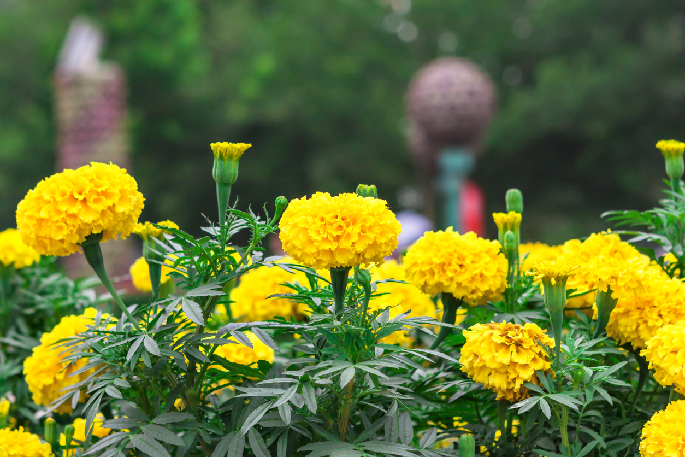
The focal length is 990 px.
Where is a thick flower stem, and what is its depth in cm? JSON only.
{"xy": [100, 271], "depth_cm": 61.8}
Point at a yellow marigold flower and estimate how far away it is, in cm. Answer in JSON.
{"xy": [78, 208], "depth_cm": 60.1}
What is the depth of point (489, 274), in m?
0.656
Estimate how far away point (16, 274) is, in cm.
88.9
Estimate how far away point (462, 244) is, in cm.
67.2
